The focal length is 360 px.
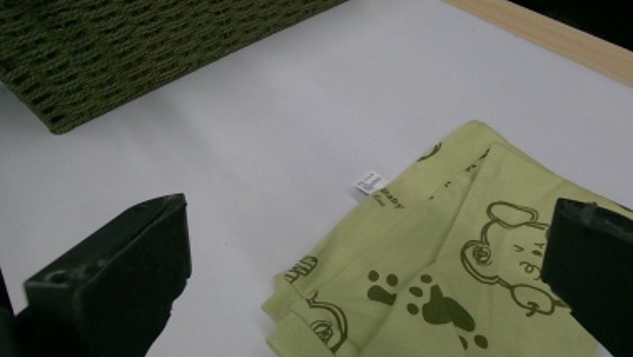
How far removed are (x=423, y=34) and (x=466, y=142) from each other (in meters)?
0.173

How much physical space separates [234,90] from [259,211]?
14.5 cm

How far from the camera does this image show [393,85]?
350 millimetres

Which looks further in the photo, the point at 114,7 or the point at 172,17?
the point at 172,17

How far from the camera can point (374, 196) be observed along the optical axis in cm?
25.9

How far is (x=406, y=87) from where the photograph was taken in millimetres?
347

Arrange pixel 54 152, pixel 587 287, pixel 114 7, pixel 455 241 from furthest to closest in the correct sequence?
pixel 54 152 → pixel 114 7 → pixel 455 241 → pixel 587 287

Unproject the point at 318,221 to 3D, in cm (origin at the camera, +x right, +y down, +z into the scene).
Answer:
(0.2, 3.1, 26.6)

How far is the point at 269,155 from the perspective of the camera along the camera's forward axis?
30.7 centimetres

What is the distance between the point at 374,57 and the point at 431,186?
176 millimetres

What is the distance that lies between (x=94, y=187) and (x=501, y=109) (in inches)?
14.03

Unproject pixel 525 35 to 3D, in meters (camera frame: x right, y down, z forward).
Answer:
(0.249, -0.170, 0.421)

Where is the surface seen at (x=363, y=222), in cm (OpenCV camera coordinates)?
(3.2, 3.0, 24.6)

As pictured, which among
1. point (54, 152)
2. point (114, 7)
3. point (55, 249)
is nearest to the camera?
point (55, 249)

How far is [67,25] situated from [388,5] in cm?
33.3

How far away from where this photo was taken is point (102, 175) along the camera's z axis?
307mm

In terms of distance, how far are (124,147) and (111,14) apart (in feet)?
0.365

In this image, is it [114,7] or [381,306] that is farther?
[114,7]

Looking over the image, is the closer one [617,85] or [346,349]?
[346,349]

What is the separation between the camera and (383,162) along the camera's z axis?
0.295 meters

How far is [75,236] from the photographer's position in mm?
275

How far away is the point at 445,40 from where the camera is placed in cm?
38.9

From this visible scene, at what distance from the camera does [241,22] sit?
38.1 centimetres
